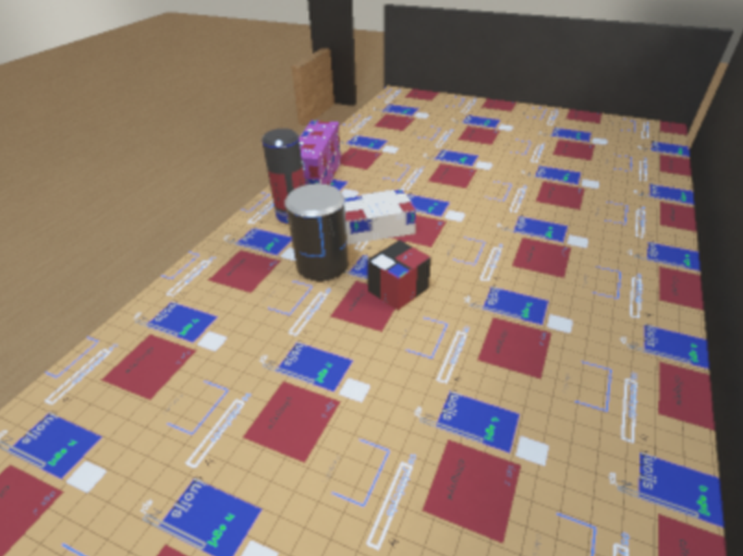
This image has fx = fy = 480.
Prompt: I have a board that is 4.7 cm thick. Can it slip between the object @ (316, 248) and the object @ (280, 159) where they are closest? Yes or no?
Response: yes

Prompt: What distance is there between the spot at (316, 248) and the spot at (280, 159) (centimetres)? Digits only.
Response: 16.3

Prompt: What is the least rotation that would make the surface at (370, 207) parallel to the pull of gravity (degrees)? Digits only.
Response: 88

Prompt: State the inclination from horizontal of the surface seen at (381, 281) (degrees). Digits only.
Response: 89

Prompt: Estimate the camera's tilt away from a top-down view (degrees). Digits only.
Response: 51

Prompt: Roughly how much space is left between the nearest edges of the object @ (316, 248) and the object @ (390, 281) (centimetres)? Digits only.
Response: 4.6

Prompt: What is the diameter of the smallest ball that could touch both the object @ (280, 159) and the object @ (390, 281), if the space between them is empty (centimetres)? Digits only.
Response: 19.2

